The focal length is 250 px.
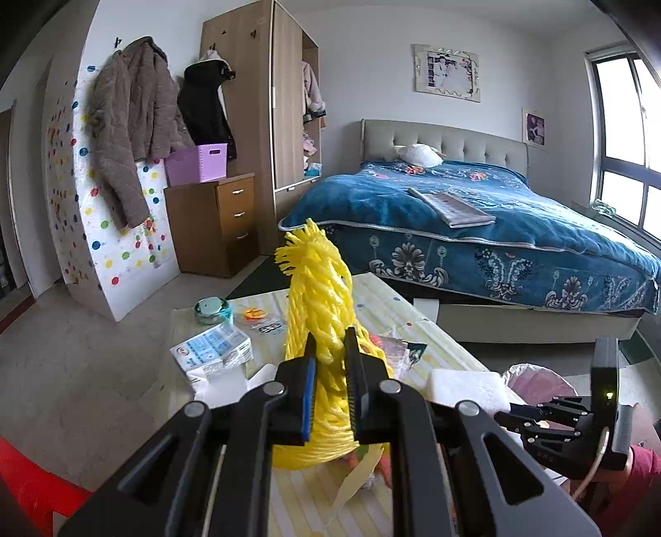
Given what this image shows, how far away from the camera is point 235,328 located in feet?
1.14

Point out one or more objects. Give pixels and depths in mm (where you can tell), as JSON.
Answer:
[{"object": "drawer cabinet", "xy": [215, 223], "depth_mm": 1315}, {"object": "blue-covered bed", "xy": [474, 231], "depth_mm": 569}, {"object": "blue-white wrapper", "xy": [215, 347], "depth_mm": 319}, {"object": "teal glass dish", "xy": [212, 310]}, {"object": "yellow mesh net bag", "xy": [320, 313]}, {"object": "striped table", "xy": [383, 298], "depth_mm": 499}]

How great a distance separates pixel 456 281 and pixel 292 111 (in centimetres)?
172.1

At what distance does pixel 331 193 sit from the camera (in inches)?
24.22

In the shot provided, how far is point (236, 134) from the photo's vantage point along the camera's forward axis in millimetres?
1404

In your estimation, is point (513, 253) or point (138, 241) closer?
point (513, 253)

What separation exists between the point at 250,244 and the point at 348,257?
43.06 inches

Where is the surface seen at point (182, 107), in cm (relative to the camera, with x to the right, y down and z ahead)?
(-93.1, -108.7, 113.2)

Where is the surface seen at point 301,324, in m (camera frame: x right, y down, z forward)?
(-0.013, 0.021, 0.115)

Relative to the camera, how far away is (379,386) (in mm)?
74

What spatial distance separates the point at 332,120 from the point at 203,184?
1.75m

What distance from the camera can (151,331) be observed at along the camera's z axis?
1017 millimetres

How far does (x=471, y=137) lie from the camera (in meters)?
1.98

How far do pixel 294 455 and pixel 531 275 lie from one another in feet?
2.56

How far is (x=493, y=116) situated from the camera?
6.219 feet

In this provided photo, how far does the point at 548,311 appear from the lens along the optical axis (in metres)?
0.64

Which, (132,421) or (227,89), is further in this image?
(227,89)

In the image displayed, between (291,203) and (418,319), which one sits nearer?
(418,319)
